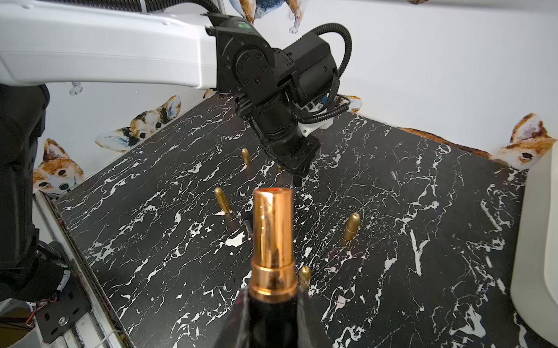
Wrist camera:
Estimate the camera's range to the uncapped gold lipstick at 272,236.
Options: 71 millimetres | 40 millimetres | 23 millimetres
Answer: 71 millimetres
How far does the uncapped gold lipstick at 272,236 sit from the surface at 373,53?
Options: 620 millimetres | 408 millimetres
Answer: 620 millimetres
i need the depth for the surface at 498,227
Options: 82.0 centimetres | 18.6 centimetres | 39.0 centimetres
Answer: 39.0 centimetres
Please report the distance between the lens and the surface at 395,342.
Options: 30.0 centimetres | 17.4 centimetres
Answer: 30.0 centimetres
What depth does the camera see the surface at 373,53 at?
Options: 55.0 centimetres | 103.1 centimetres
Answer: 55.0 centimetres
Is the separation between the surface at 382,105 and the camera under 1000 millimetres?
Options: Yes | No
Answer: Yes
